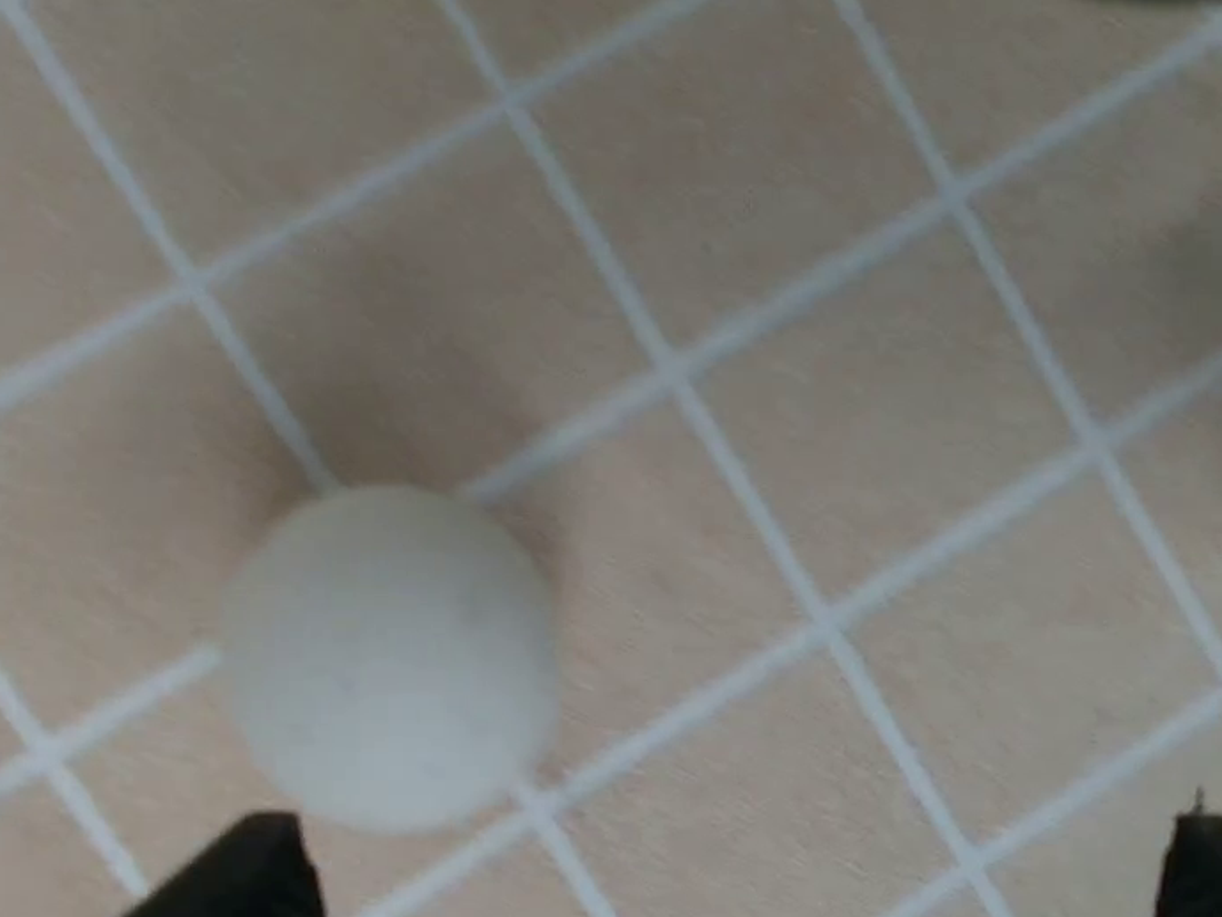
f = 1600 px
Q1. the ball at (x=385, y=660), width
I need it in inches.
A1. 1.5

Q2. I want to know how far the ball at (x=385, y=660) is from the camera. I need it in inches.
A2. 6.8

